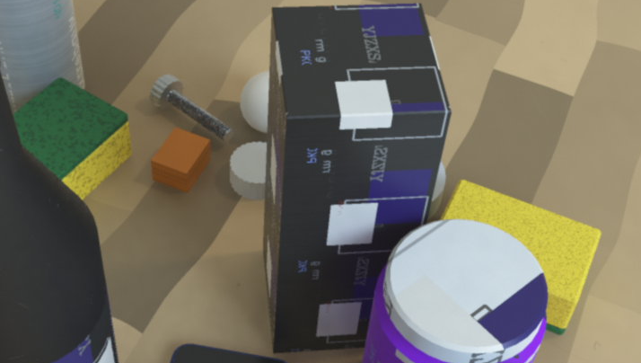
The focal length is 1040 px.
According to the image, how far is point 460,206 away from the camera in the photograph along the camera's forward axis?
2.107 ft

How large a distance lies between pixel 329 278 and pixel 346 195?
0.070 metres

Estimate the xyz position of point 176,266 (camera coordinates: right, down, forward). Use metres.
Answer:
(-0.090, 0.053, 0.645)

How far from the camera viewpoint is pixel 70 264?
1.324ft

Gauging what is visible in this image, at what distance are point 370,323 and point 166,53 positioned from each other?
329mm

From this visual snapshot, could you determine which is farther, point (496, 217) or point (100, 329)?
point (496, 217)

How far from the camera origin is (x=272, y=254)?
57.8 centimetres

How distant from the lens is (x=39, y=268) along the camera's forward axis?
15.46 inches

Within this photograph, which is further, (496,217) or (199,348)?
(496,217)

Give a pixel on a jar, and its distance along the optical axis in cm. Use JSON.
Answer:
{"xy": [453, 309], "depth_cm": 48.2}

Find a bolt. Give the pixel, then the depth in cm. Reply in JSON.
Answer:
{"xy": [173, 96], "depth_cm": 71.9}

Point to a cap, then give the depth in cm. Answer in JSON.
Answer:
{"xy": [249, 170], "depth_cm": 67.8}

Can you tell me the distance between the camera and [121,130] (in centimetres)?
67.5

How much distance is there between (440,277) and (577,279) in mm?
151

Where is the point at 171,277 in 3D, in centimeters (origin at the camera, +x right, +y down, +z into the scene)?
(-9.2, 5.9, 64.0)

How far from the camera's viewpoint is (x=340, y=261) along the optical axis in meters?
0.546

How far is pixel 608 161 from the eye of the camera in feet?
2.386

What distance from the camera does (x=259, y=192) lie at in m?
0.679

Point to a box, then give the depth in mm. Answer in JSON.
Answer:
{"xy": [345, 162], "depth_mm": 486}

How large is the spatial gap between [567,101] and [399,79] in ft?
1.047

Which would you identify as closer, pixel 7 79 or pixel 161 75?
pixel 7 79
